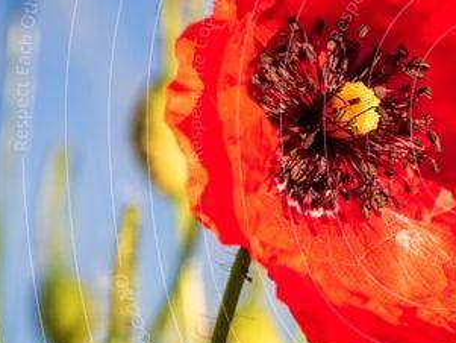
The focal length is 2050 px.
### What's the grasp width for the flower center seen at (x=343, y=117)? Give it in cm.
2.5 centimetres

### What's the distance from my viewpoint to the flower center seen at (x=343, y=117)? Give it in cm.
25.2 centimetres

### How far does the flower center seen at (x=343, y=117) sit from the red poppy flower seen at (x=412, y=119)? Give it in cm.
1.0 centimetres

